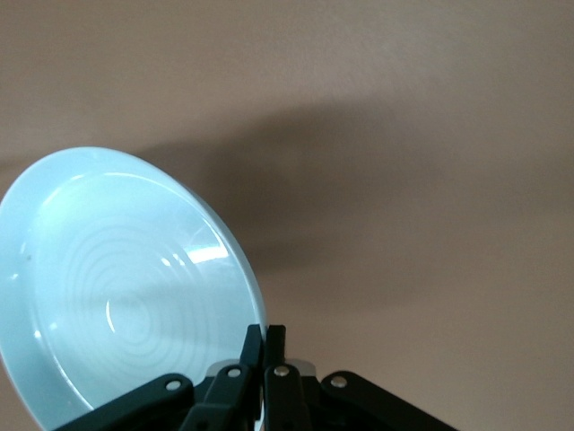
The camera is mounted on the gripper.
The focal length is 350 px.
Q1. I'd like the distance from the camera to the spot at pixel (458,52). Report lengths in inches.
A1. 9.7 in

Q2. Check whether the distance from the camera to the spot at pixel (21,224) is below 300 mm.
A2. Yes

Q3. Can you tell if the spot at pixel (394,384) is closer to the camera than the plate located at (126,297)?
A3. No

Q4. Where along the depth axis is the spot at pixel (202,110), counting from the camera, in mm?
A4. 277 mm

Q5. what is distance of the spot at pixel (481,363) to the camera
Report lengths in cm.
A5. 32.8 cm

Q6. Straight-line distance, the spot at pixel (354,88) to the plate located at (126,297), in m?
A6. 0.209 m

